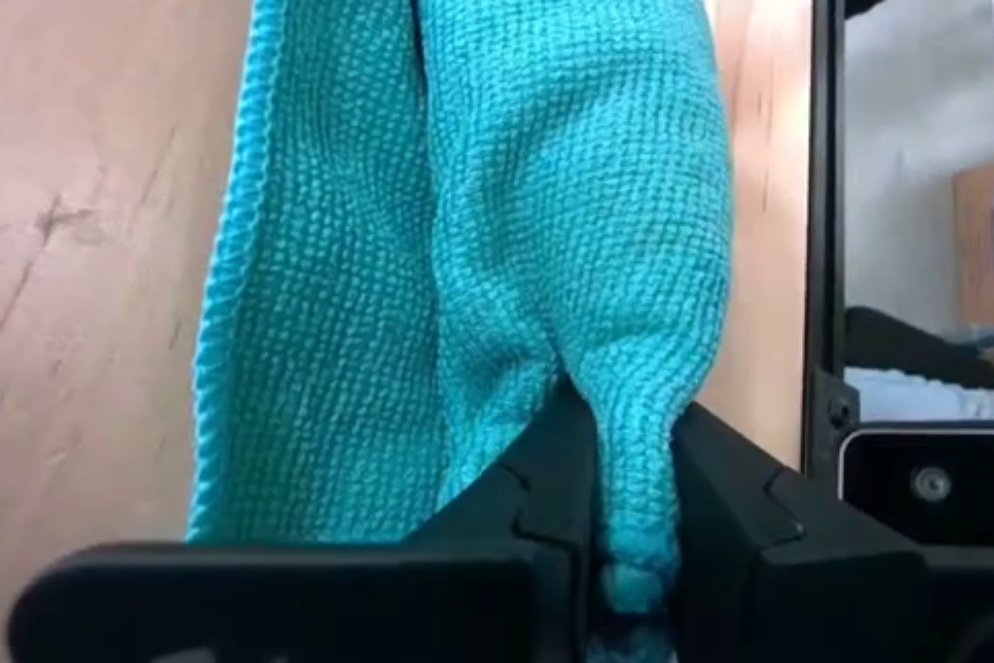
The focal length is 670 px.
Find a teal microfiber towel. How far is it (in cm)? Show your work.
Position in the image: (470, 252)
Opposite edges: (227, 198), (727, 279)
Apparent size = sqrt((727 - 227)^2 + (279 - 198)^2) = 507 px
Actual size ≈ 7.4 cm
Depth = focal length * actual size / apparent size = 670 * 7.4 / 507 = 9.8 cm
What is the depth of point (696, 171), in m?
0.10
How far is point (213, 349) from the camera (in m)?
0.10
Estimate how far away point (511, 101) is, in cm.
10.6
